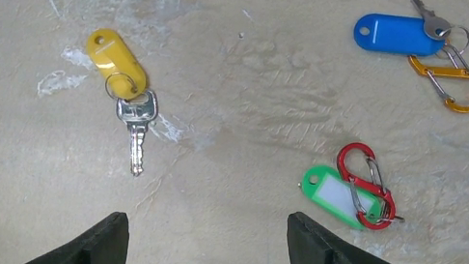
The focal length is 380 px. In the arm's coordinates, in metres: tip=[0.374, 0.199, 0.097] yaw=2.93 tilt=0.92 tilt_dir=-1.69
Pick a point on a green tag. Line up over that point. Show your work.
Green tag: at (329, 192)
Where the gripper would land: (224, 209)
Error right in the image ≈ 0.061 m
Error up in the image ≈ 0.010 m
Image right, in the arm's axes = (cos(yaw), sin(yaw)) = (cos(2.93), sin(2.93)) = (-0.978, 0.210)
Image up, in the arm's axes = (-sin(yaw), cos(yaw)) = (-0.210, -0.978)
Move = error right × image right + error up × image up = 0.061 × (-0.978, 0.210) + 0.010 × (-0.210, -0.978) = (-0.062, 0.003) m
Target = tip + move = (0.374, 0.199) + (-0.062, 0.003) = (0.312, 0.202) m
Length of the move = √((-0.062)² + 0.003²) = 0.062 m
Lined up before the move (within 0.02 m)? 0.062 ≥ 0.02, so no
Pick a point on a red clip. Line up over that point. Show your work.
Red clip: at (368, 185)
Where the gripper would land: (224, 209)
Error right in the image ≈ 0.082 m
Error up in the image ≈ 0.014 m
Image right, in the arm's axes = (cos(yaw), sin(yaw)) = (cos(2.93), sin(2.93)) = (-0.978, 0.210)
Image up, in the arm's axes = (-sin(yaw), cos(yaw)) = (-0.210, -0.978)
Move = error right × image right + error up × image up = 0.082 × (-0.978, 0.210) + 0.014 × (-0.210, -0.978) = (-0.083, 0.004) m
Target = tip + move = (0.374, 0.199) + (-0.083, 0.004) = (0.291, 0.203) m
Length of the move = √((-0.083)² + 0.004²) = 0.083 m
Lined up before the move (within 0.02 m)? 0.083 ≥ 0.02, so no
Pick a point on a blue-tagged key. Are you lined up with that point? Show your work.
Blue-tagged key: at (397, 33)
Where the gripper would land: (224, 209)
Error right in the image ≈ 0.099 m
Error up in the image ≈ 0.100 m
Image right, in the arm's axes = (cos(yaw), sin(yaw)) = (cos(2.93), sin(2.93)) = (-0.978, 0.210)
Image up, in the arm's axes = (-sin(yaw), cos(yaw)) = (-0.210, -0.978)
Move = error right × image right + error up × image up = 0.099 × (-0.978, 0.210) + 0.100 × (-0.210, -0.978) = (-0.118, -0.077) m
Target = tip + move = (0.374, 0.199) + (-0.118, -0.077) = (0.256, 0.122) m
Length of the move = √((-0.118)² + (-0.077)²) = 0.141 m
Lined up (within 0.02 m)? 0.141 ≥ 0.02, so no
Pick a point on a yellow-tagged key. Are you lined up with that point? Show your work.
Yellow-tagged key: at (126, 88)
Where the gripper would land: (224, 209)
Error right in the image ≈ -0.058 m
Error up in the image ≈ 0.074 m
Image right, in the arm's axes = (cos(yaw), sin(yaw)) = (cos(2.93), sin(2.93)) = (-0.978, 0.210)
Image up, in the arm's axes = (-sin(yaw), cos(yaw)) = (-0.210, -0.978)
Move = error right × image right + error up × image up = -0.058 × (-0.978, 0.210) + 0.074 × (-0.210, -0.978) = (0.041, -0.085) m
Target = tip + move = (0.374, 0.199) + (0.041, -0.085) = (0.415, 0.114) m
Length of the move = √(0.041² + (-0.085)²) = 0.094 m
Lined up (within 0.02 m)? 0.094 ≥ 0.02, so no
